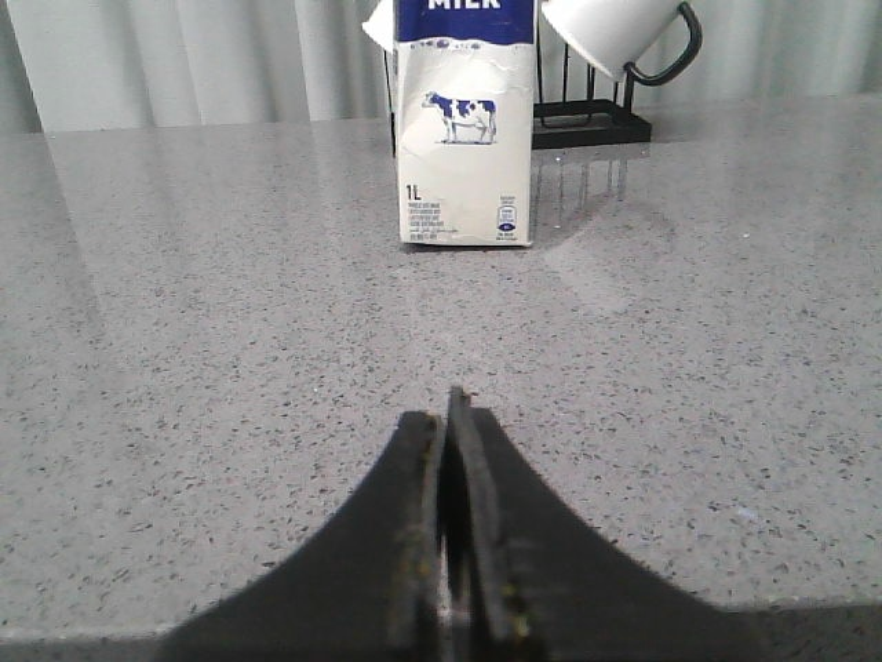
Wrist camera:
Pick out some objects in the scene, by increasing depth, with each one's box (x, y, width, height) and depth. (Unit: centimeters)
- milk carton: [396, 0, 140, 245]; 34.5 cm
- black mug rack: [532, 3, 171, 146]; 67.2 cm

